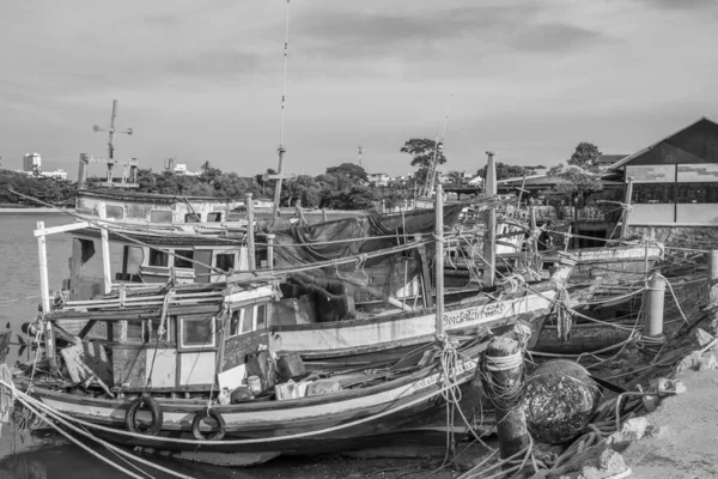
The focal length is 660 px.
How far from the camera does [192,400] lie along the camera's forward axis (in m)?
10.8

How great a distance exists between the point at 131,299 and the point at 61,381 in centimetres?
245

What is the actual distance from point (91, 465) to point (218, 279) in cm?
493

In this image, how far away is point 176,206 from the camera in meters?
18.2

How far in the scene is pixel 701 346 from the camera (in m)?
9.00

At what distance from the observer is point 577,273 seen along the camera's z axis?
21719 millimetres

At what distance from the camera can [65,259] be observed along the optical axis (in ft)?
155

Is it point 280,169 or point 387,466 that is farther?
point 280,169

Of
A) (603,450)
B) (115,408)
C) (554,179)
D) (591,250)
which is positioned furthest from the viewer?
(554,179)

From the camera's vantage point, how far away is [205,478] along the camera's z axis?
1119 centimetres

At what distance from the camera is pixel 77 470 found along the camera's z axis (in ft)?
39.5

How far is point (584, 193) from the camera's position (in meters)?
37.3

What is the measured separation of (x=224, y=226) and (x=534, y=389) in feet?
36.7

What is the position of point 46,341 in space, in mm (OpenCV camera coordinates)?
(-5901, 1929, 12430)

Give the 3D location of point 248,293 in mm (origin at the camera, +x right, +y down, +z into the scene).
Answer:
(-1868, 919, 11125)

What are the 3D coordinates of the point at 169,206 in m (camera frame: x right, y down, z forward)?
(-5.21, -0.90, 18.09)

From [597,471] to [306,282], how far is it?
964 centimetres

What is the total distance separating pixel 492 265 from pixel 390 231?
8.10ft

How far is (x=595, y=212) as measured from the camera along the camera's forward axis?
36844 millimetres

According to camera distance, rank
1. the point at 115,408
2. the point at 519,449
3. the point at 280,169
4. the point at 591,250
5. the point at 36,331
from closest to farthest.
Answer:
the point at 519,449 < the point at 115,408 < the point at 36,331 < the point at 280,169 < the point at 591,250

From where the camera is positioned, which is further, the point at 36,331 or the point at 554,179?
the point at 554,179

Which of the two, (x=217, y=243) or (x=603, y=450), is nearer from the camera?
(x=603, y=450)

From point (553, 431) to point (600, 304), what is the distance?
11.7 m
